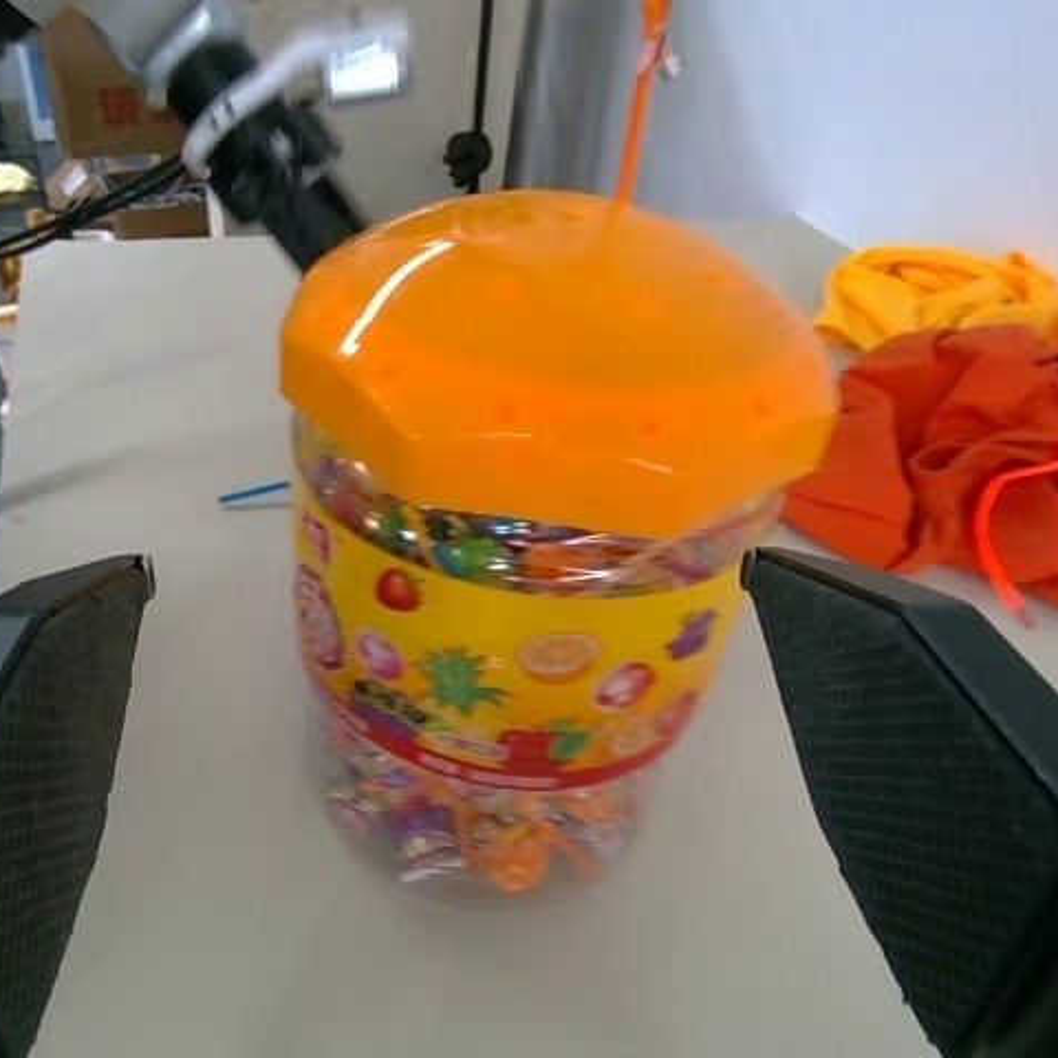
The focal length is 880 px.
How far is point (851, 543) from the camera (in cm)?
46.0
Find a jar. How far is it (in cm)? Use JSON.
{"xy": [530, 512], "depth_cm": 19.1}
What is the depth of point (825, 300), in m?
0.696
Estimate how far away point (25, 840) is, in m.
0.068
